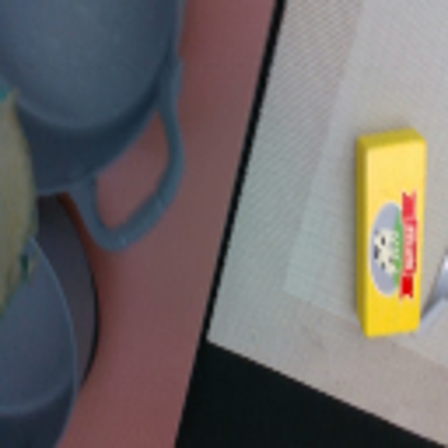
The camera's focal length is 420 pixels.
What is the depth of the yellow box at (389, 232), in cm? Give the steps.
Actual size ≈ 4.2 cm
Endpoints: (358, 232), (421, 232)
Size in the image = 421 - 358 = 63 px
Depth = focal length * actual size / size in the image = 420 * 4.2 / 63 = 28.0 cm
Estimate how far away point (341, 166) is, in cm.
29.0
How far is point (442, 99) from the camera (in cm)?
28.5
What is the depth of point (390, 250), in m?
0.286
